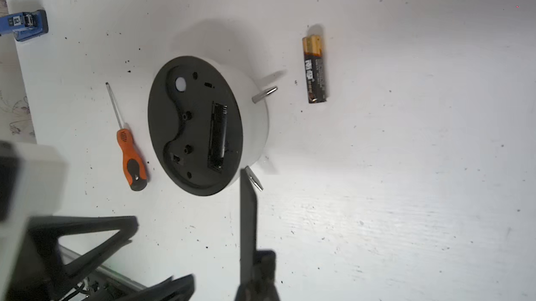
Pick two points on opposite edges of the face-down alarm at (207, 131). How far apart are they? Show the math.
Physical size ≈ 10.7 cm
Edge pixels: (196, 195), (220, 63)
Size in pixels = sqrt((220 - 196)^2 + (195 - 63)^2) = 134 px
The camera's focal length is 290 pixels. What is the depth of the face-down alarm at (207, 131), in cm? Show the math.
Distance = focal length * physical size / size in pixels = 290 * 10.7 / 134 = 23.2 cm
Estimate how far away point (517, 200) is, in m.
0.17
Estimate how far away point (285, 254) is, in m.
0.28
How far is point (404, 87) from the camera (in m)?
0.20
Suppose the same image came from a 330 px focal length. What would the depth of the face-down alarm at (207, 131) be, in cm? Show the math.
Distance = focal length * physical size / size in pixels = 330 * 10.7 / 134 = 26.4 cm
